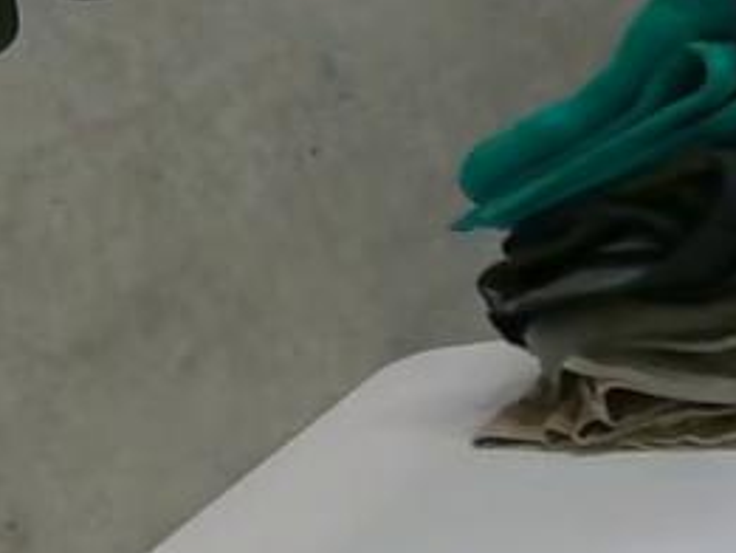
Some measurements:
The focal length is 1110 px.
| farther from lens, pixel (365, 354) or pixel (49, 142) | Pixel (365, 354) |
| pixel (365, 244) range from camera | 1063 millimeters |
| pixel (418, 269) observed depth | 1119 millimeters |
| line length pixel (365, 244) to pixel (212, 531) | 358 millimeters |
